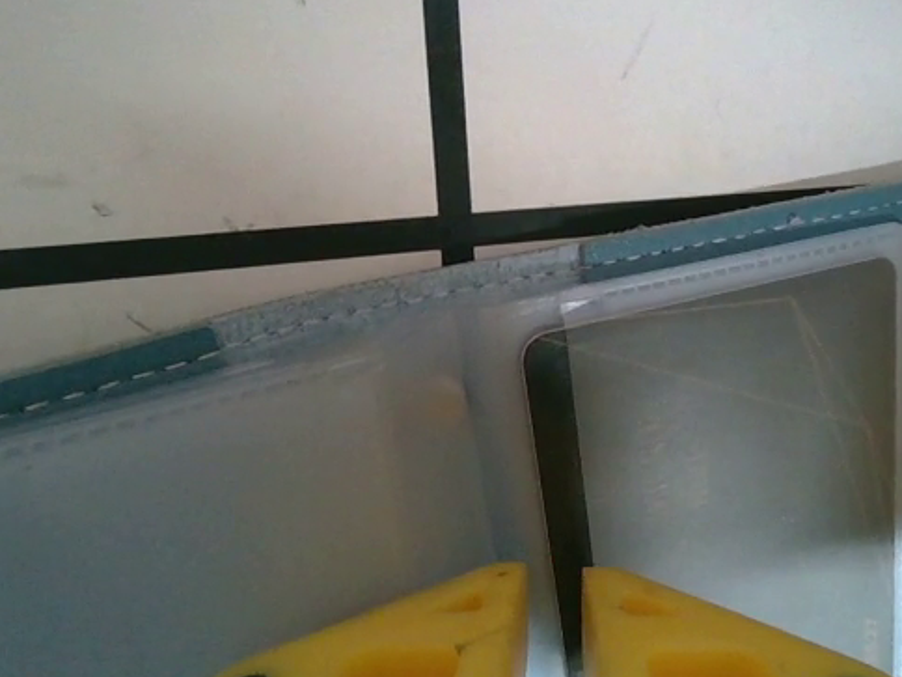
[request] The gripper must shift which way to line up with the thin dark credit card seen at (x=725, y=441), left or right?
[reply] Pretty sure it's right.
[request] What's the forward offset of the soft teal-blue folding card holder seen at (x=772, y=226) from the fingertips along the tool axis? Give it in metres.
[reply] 0.026 m or so.
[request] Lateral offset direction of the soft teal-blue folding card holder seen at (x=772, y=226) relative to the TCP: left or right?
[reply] Right, I think.
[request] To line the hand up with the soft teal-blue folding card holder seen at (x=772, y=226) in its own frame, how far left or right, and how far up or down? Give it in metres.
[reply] It's 0.029 m right and 0.041 m up.
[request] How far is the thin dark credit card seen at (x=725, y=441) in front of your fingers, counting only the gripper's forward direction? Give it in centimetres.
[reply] 1.8 cm more.
